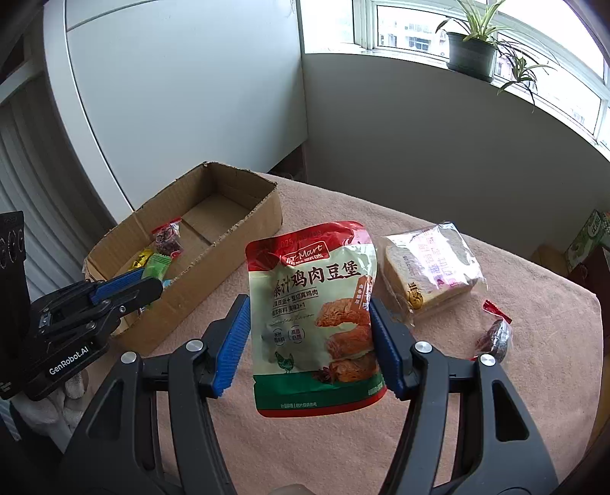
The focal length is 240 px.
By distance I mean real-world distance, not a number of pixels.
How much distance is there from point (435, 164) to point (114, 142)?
79.0cm

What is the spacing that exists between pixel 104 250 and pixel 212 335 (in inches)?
11.79

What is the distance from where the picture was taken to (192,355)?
68 mm

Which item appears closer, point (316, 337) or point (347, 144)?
point (316, 337)

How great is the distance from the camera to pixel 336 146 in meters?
0.757

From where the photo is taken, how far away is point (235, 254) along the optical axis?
254 millimetres

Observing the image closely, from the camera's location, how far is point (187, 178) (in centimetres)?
32.7

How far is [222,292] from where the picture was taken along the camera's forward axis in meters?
0.251

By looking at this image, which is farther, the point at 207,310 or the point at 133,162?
the point at 133,162

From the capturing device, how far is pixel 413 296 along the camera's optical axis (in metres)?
0.194

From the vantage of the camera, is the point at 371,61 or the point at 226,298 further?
the point at 371,61

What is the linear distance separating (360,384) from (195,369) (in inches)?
2.63

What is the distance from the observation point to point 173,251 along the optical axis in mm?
272

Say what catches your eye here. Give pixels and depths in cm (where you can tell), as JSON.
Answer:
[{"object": "red-and-white chicken snack pouch", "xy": [313, 312], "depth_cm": 10.1}, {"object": "pink-covered table", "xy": [551, 387]}, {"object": "bread pack", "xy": [431, 267], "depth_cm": 21.2}]

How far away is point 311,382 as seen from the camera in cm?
9.0

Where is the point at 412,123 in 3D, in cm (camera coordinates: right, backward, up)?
(30.8, -56.9, 33.8)

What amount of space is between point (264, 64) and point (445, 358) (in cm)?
64.9

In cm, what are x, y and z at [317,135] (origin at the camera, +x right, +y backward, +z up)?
(3.8, -76.3, 36.5)
